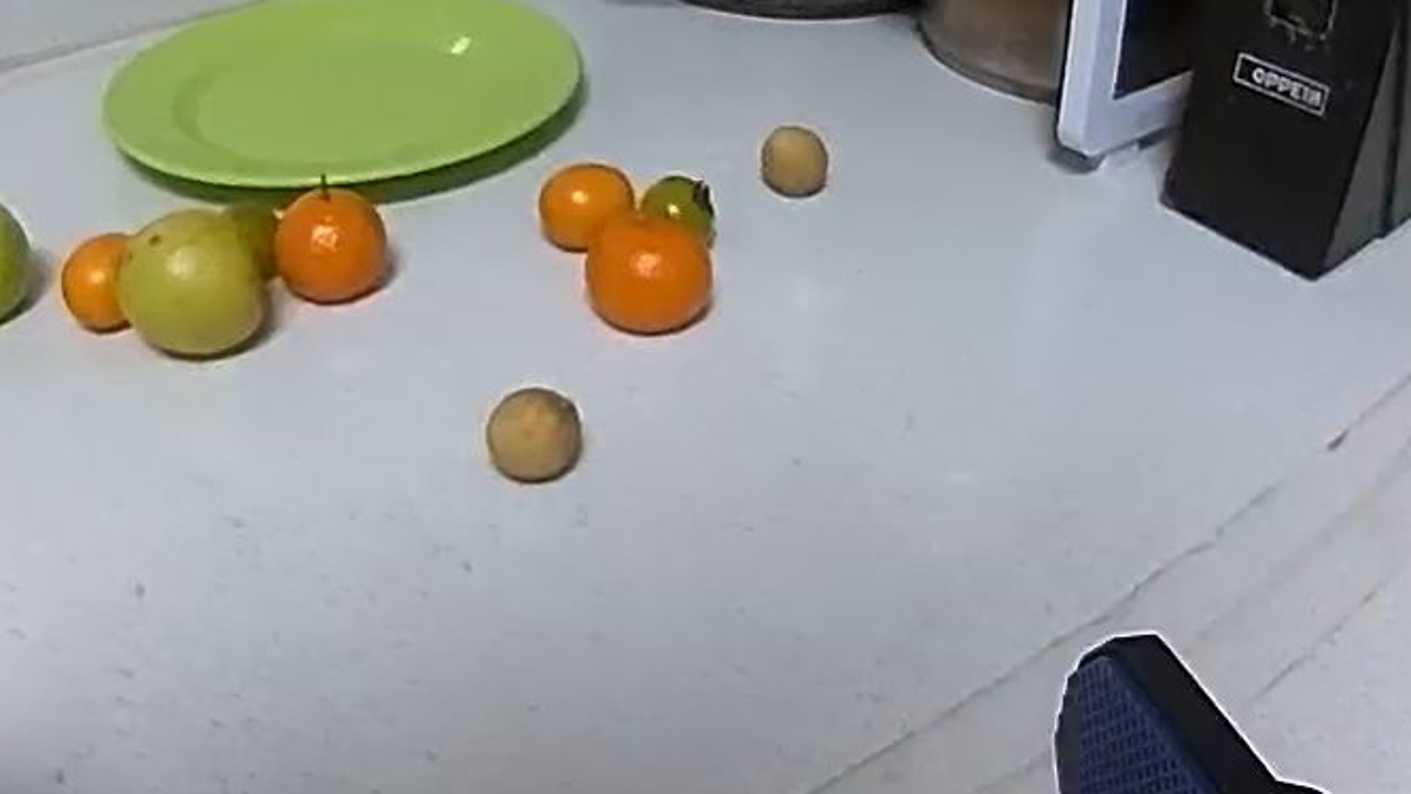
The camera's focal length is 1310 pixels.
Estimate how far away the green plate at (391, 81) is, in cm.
60.8
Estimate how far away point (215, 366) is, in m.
0.43
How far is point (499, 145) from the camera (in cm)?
53.2
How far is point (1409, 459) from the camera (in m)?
0.35
